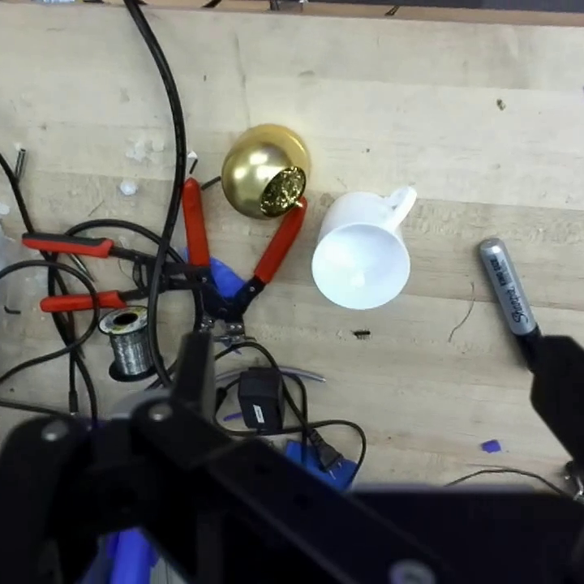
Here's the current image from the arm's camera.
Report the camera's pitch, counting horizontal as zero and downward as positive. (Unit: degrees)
62
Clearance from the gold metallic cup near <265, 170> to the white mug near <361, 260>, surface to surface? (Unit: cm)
2
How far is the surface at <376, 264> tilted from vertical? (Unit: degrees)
90
